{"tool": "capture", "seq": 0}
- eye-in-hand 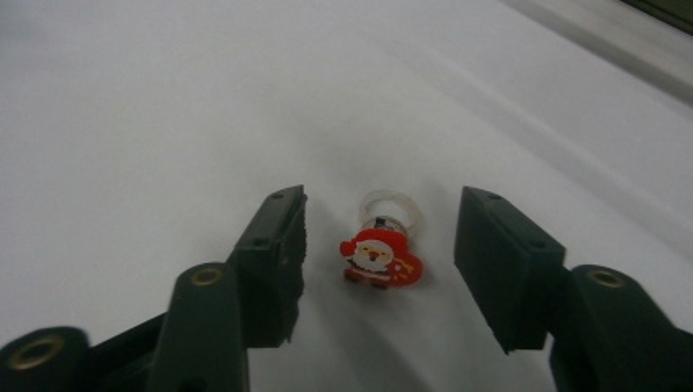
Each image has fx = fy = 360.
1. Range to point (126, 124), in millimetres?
146mm
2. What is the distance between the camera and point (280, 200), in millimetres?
90mm
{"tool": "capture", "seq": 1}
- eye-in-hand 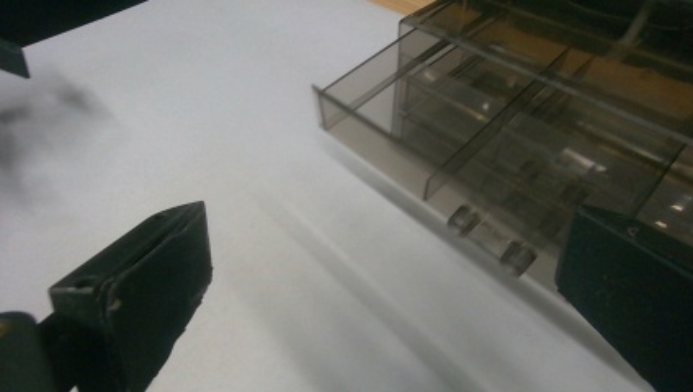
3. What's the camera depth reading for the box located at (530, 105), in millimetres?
184mm
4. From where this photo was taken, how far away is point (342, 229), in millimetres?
247mm
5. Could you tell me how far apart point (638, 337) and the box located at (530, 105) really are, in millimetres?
142mm
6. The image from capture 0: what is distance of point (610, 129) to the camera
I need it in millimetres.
145mm
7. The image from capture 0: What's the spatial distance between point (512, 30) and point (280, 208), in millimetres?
154mm
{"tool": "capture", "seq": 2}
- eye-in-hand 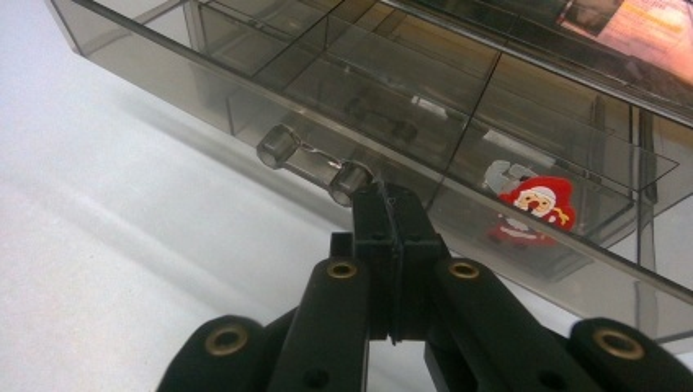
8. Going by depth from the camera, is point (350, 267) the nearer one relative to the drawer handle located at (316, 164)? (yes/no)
yes
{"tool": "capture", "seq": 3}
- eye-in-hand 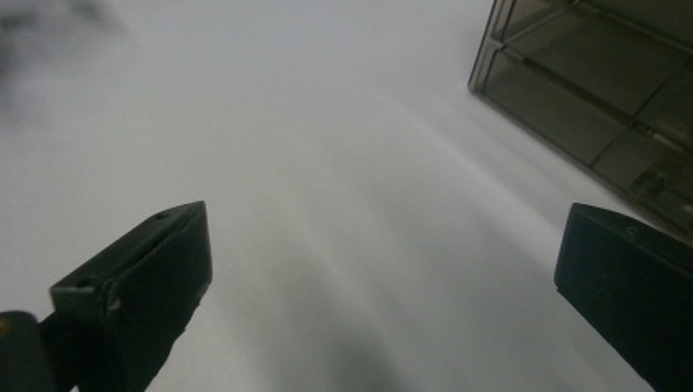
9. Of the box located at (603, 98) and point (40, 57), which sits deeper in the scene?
point (40, 57)
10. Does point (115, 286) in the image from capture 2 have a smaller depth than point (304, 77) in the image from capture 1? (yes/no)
yes
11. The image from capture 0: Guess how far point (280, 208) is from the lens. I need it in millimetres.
85mm
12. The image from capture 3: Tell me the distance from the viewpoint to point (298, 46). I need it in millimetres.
256mm
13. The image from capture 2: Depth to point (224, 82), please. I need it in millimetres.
110mm
